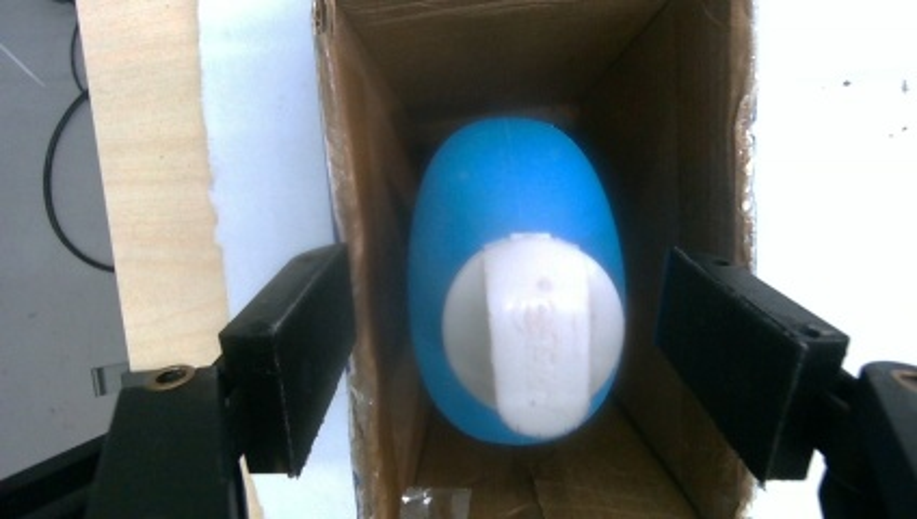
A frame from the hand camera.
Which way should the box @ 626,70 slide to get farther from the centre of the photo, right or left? right
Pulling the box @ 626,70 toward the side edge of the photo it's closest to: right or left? right
